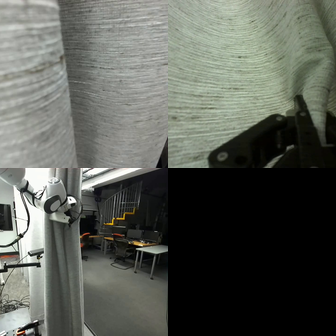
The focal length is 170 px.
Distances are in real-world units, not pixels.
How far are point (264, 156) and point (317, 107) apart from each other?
0.056 metres

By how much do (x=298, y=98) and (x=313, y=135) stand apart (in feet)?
0.205

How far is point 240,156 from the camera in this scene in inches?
3.48

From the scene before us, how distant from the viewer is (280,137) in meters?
0.119

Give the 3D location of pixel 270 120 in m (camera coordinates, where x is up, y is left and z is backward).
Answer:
(-0.025, -0.013, -0.117)

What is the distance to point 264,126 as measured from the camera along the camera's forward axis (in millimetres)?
110

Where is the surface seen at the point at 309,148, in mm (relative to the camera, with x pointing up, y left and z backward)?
(-32, -28, -81)

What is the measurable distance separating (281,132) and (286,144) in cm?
1.0

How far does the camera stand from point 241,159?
88 millimetres

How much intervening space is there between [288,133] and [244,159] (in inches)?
1.74

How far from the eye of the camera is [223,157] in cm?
8.7

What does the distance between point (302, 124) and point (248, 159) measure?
0.133 feet

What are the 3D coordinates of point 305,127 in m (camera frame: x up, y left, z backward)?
(-0.026, -0.032, -0.099)

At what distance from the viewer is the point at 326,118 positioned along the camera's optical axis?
116 mm

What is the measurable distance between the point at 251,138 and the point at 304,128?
3.2cm

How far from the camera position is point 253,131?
0.349ft

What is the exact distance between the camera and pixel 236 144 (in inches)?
3.78

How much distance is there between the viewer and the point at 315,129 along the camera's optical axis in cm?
9.7
